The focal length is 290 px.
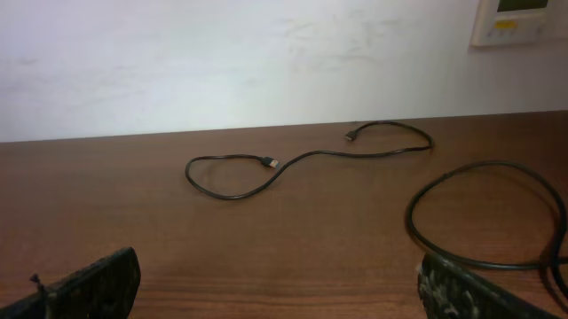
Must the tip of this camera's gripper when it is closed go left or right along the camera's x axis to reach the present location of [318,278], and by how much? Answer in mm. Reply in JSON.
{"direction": "right", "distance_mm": 37}

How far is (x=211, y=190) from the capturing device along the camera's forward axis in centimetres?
43.3

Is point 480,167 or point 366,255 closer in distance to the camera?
point 366,255

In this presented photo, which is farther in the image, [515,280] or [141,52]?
[141,52]

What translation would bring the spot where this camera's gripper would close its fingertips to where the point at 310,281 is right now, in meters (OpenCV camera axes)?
(0.028, 0.086, 0.188)

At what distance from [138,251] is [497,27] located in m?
0.674

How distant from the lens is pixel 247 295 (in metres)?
0.274

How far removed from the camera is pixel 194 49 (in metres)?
0.556

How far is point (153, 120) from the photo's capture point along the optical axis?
0.632 metres

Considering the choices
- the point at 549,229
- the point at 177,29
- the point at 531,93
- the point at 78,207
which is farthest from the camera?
the point at 531,93

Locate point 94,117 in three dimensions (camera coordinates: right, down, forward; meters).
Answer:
(-0.412, -0.092, 0.631)

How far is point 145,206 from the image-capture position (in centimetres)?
41.1

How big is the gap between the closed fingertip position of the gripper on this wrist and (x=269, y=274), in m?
0.216

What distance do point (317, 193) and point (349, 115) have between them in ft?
0.879

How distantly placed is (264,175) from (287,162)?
0.050 metres

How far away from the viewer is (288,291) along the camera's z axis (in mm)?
276

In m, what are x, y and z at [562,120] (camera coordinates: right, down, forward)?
(0.540, -0.073, 0.550)

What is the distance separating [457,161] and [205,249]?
39.7cm

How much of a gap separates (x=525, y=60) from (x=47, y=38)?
922 millimetres

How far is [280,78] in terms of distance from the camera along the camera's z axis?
1.898 feet

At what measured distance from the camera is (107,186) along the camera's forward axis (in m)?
0.461

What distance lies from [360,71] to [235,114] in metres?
0.271

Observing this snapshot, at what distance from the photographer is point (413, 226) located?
332mm

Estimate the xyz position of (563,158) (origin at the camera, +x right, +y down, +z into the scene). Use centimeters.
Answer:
(43.2, -0.1, 43.8)

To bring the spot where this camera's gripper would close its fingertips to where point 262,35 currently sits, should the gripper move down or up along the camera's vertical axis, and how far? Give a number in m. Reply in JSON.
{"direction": "up", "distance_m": 0.268}

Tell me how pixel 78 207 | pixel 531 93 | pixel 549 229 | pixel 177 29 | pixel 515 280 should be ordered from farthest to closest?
pixel 531 93 → pixel 177 29 → pixel 78 207 → pixel 549 229 → pixel 515 280

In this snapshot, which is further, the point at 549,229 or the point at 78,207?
the point at 78,207
